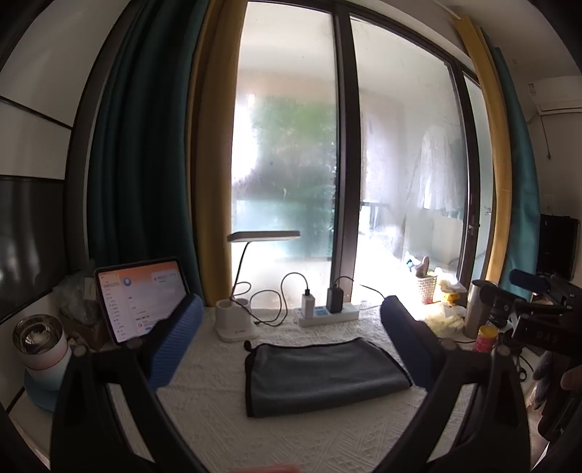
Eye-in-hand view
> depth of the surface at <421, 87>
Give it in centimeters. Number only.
78.9
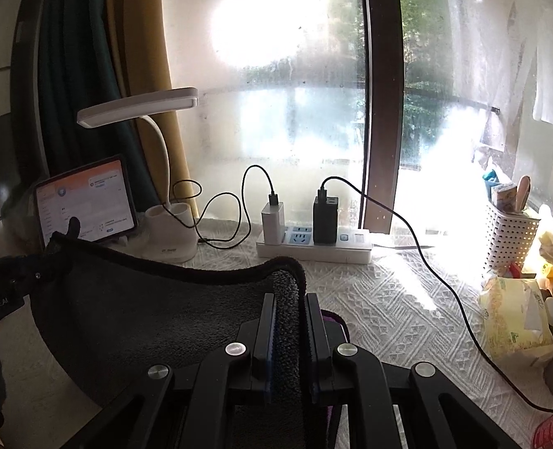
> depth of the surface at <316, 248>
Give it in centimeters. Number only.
39.4
